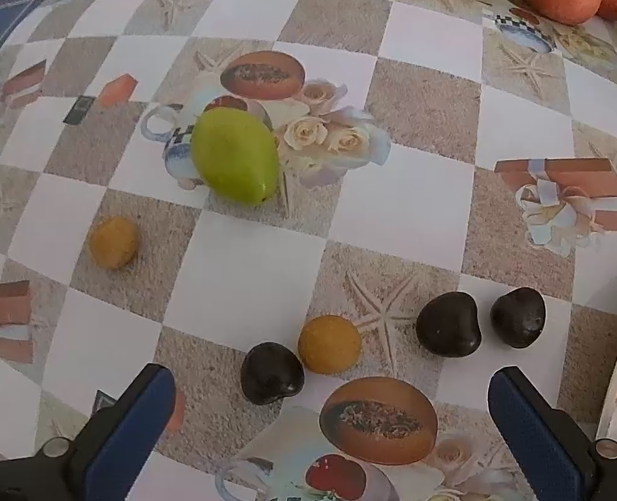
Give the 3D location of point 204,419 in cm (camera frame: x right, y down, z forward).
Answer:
(-4.9, 7.7, 15.7)

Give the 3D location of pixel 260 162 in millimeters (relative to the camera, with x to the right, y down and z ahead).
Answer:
(-21, -38, 163)

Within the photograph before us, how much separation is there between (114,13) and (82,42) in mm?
36

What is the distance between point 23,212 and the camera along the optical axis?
7.83 inches

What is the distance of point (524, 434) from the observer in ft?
0.254

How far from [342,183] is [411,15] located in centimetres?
14.4

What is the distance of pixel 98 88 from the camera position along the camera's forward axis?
0.223 meters

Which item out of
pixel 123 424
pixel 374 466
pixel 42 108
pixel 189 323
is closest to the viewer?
pixel 123 424

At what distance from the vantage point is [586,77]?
200mm

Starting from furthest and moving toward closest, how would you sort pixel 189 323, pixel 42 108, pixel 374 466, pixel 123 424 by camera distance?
pixel 42 108
pixel 189 323
pixel 374 466
pixel 123 424

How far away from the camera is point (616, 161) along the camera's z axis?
0.180m

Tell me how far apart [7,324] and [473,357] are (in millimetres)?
264

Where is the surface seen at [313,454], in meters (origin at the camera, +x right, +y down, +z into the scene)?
(0.001, 0.090, 0.149)

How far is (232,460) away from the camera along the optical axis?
15.0 cm

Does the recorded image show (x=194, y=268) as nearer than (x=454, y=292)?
No

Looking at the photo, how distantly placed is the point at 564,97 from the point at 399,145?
131mm

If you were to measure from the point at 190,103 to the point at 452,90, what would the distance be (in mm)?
158

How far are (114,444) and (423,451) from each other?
0.131 metres

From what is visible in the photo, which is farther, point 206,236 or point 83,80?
point 83,80

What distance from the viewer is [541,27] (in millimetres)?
216

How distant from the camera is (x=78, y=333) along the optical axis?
0.173 meters

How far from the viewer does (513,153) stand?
0.609 ft
